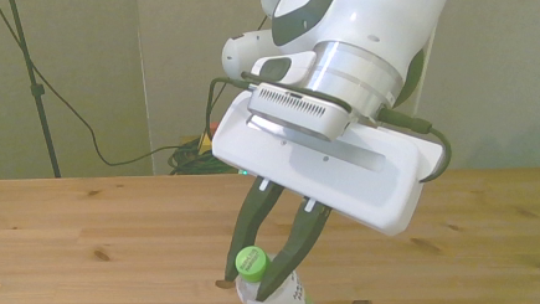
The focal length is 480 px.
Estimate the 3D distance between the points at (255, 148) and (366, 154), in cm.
10.4
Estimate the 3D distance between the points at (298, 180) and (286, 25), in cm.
16.2
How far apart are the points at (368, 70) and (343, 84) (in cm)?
2.3
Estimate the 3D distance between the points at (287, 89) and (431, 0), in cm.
13.3
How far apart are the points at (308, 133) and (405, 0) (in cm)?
12.8
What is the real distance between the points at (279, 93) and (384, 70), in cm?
9.1
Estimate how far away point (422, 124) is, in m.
0.387
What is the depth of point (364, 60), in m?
0.393
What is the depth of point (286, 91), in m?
0.435
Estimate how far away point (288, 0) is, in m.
0.478
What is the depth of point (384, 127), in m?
0.405
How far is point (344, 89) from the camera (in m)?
0.395
